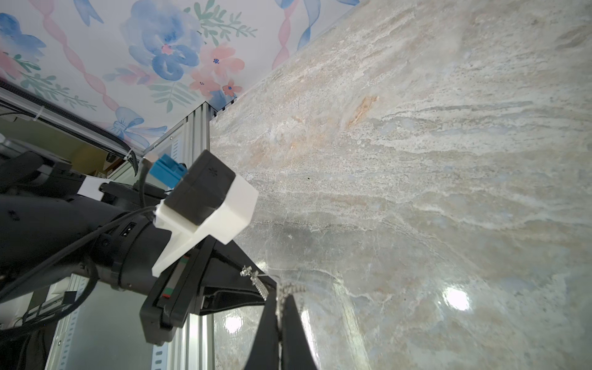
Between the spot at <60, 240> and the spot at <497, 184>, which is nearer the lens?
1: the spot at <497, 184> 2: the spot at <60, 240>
2
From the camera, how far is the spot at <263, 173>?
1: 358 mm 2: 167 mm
1
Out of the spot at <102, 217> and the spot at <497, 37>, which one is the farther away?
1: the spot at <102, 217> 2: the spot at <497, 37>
2
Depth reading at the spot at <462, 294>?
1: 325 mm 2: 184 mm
2
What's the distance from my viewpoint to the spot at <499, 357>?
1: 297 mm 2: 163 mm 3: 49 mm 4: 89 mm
2
